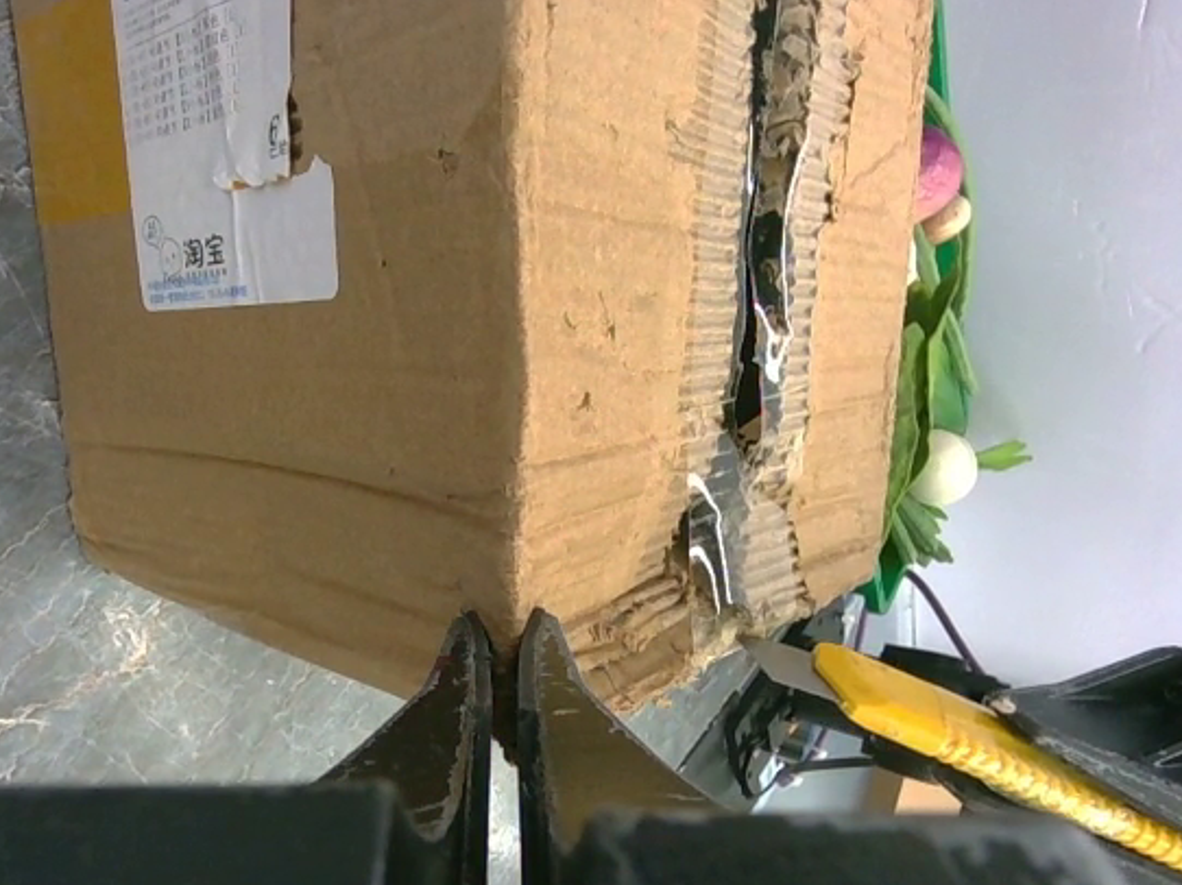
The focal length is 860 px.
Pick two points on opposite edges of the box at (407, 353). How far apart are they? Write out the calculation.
Real size ≈ 21.9 cm
Opposite edges: (57, 353), (895, 353)
Apparent size = 895 - 57 = 838 px
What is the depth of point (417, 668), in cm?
15.1
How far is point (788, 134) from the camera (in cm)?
17.0
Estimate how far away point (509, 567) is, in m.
0.131
